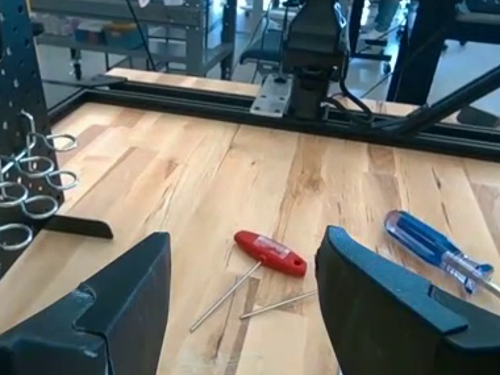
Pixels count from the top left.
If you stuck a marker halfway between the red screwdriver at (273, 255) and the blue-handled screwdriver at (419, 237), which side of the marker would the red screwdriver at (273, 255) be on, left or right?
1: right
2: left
2

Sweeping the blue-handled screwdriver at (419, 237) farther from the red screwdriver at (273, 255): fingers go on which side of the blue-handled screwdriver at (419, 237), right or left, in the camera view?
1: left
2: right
1

